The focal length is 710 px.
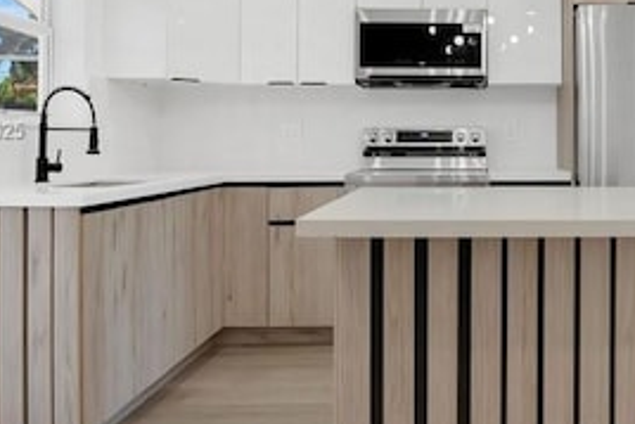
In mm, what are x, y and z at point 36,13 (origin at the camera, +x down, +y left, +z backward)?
(-981, 1306, -3750)

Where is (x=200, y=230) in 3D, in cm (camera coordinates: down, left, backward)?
(8, 54, -375)

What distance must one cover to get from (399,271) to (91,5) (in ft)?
8.82

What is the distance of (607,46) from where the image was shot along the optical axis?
330 centimetres

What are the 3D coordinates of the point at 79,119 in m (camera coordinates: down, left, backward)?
(-0.48, 1.13, -3.85)

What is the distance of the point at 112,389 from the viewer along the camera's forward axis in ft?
9.62

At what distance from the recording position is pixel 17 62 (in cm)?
360

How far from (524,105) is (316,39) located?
1.30m

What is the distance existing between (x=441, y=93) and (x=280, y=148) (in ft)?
3.40

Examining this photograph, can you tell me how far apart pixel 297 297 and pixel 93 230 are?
4.83ft

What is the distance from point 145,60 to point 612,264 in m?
2.89

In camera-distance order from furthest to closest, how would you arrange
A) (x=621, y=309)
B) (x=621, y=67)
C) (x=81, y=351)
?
(x=621, y=67) > (x=81, y=351) > (x=621, y=309)

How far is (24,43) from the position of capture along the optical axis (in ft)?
12.0

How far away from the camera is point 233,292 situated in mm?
4029

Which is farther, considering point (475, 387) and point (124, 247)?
point (124, 247)

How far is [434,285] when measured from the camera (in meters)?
1.85

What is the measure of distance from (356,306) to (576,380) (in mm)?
613

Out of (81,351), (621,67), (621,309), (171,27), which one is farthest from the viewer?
(171,27)

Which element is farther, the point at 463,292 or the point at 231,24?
the point at 231,24

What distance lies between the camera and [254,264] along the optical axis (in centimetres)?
400

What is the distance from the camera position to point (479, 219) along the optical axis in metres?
1.58

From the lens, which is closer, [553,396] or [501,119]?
[553,396]

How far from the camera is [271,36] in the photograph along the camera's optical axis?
410 centimetres
